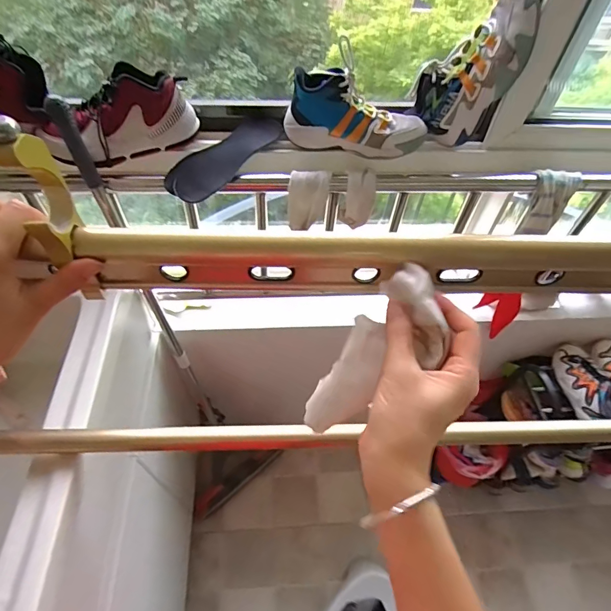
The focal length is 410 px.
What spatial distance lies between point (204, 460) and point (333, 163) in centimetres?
103.7

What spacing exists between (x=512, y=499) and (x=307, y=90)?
54.43 inches

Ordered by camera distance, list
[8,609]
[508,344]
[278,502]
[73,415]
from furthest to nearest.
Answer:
[278,502], [508,344], [73,415], [8,609]

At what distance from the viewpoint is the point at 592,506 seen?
134.3 cm

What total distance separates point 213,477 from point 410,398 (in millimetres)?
1226

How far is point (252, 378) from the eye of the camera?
1167 millimetres

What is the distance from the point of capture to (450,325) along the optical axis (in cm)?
28.5

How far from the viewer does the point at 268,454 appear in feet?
4.373

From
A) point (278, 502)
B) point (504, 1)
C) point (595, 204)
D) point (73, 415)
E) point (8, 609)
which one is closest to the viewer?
point (8, 609)

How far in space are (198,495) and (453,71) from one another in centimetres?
131.9

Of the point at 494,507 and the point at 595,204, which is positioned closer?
the point at 595,204

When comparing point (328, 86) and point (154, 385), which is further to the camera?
point (154, 385)

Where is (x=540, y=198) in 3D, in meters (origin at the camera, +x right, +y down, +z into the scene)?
(0.426, -0.193, 0.737)

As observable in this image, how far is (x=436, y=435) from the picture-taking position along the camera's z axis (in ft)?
0.846

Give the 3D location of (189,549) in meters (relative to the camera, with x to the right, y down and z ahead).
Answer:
(-0.347, 0.729, 1.217)

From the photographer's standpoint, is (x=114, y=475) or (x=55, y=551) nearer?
(x=55, y=551)

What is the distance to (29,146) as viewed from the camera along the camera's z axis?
0.220m

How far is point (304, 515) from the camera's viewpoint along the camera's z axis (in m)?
1.272

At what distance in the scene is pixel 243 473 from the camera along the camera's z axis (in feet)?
4.292

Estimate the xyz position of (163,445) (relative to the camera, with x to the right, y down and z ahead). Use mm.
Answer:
(-170, 168, 488)

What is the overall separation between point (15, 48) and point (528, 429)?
0.906m

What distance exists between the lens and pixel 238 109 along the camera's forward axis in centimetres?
75.2

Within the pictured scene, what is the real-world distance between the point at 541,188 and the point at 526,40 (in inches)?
9.57
